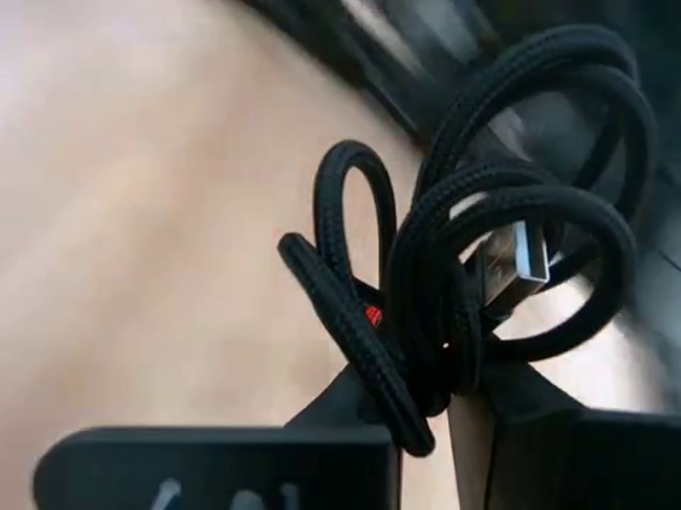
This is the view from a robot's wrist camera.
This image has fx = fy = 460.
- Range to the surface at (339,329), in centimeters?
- The surface at (339,329) has a depth from the camera of 8.1 centimetres.
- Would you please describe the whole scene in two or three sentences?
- A coiled black braided cable with a silver USB plug is held between the dark jaws of a gripper, and a small spot of red shows near its middle. Behind it is a blurry, light tan surface. Dark, out-of-focus shapes fill the upper right.
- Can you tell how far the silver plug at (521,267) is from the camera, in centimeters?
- From the lens, the silver plug at (521,267) is about 8.1 centimetres away.
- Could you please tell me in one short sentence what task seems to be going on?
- A gripper seems to be picking up or moving a bundled black cable.
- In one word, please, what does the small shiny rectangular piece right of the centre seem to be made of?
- Metal
